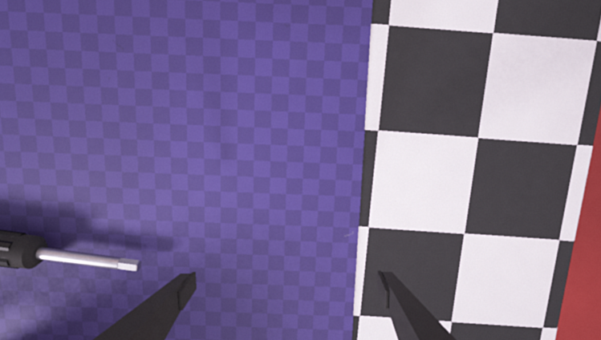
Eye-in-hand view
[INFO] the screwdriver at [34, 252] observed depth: 18.7cm.
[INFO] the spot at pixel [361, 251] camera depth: 19.6cm.
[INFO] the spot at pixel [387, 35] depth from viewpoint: 17.7cm.
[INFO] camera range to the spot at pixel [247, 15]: 17.7cm.
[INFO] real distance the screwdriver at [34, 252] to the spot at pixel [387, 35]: 21.5cm.
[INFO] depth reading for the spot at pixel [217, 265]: 20.0cm.
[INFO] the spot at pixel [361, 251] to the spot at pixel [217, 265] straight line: 8.2cm.
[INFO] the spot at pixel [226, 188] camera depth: 19.2cm.
